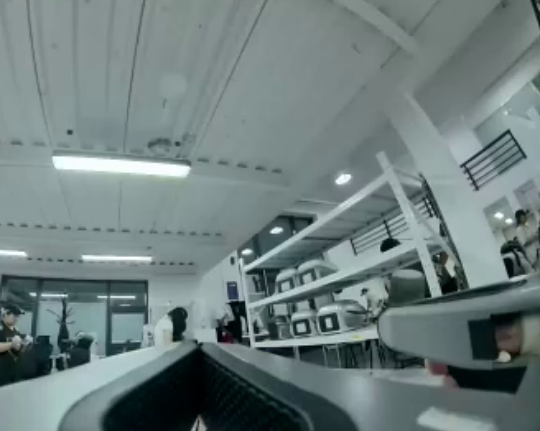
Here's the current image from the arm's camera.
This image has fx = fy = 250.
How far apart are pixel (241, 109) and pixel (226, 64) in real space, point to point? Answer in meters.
About 0.47 meters
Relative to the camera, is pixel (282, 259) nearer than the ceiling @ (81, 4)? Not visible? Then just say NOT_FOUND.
Nope
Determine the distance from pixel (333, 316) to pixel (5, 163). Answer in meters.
About 3.27 meters
